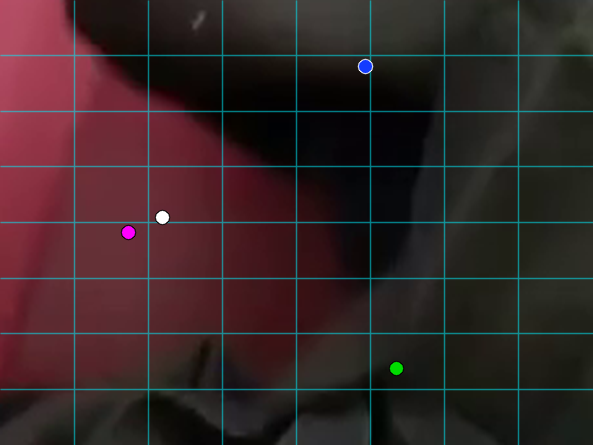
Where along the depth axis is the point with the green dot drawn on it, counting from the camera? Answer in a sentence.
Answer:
Along the camera's viewing axis, the point with the green dot drawn on it is 10.2 centimetres out.
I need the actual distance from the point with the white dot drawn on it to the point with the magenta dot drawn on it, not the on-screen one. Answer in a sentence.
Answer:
The point with the white dot drawn on it and the point with the magenta dot drawn on it sit about 0.7 centimetres from each other.
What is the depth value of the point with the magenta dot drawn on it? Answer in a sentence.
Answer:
The depth of the point with the magenta dot drawn on it is 15.4 centimetres.
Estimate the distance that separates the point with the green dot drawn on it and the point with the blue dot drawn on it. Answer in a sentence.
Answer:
The estimated distance from the point with the blue dot drawn on it to the point with the green dot drawn on it is 3.7 centimetres.
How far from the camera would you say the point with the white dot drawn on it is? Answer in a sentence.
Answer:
The range from the camera to the point with the white dot drawn on it is 15.6 centimetres.
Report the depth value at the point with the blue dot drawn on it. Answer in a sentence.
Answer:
The photo places the point with the blue dot drawn on it at a depth of 10.7 centimetres.
